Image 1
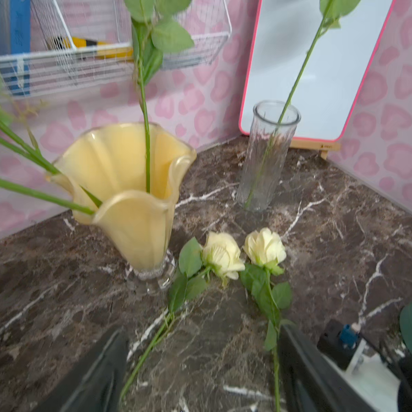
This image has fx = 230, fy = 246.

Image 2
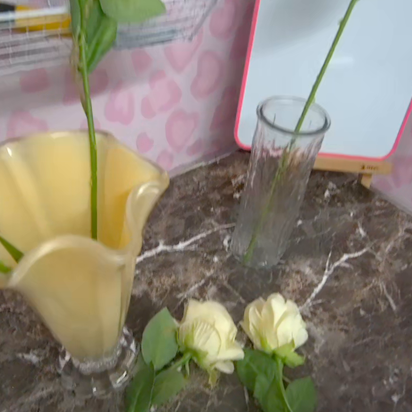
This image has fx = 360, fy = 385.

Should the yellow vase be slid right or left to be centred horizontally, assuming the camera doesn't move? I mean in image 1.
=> right
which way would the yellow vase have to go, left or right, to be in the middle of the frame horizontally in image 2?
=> right
